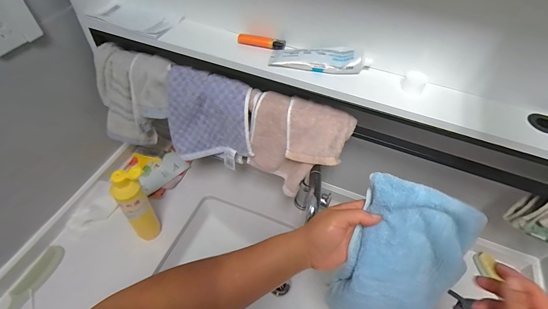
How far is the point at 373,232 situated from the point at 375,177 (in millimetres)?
71

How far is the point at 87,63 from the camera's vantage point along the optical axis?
26.43 inches

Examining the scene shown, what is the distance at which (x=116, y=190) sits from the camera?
542mm

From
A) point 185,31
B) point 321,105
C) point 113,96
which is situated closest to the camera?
point 321,105

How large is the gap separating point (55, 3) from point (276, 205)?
652 millimetres

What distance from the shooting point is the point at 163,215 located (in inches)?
30.36

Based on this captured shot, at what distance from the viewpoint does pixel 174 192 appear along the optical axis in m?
0.816

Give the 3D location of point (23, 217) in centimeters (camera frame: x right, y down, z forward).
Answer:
(-53.3, 13.4, 62.1)

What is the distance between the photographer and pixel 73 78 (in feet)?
2.167

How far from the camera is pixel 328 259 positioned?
39.0cm

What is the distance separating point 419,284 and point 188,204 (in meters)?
0.577

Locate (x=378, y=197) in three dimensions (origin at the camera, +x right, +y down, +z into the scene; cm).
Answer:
(12.5, 5.1, 36.2)

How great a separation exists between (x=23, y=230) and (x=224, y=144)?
466mm

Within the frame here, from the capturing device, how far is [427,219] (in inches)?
13.76

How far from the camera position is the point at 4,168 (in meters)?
0.549

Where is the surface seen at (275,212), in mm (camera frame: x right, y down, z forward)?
(4, 164, 848)

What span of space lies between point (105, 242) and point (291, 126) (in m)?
0.526

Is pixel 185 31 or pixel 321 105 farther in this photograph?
pixel 185 31

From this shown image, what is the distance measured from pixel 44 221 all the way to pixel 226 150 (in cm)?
45.4

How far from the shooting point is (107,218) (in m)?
0.731

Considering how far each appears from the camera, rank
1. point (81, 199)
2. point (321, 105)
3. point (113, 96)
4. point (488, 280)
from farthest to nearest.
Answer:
point (81, 199)
point (113, 96)
point (321, 105)
point (488, 280)

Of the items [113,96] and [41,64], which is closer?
[41,64]

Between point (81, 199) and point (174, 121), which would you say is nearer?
point (174, 121)
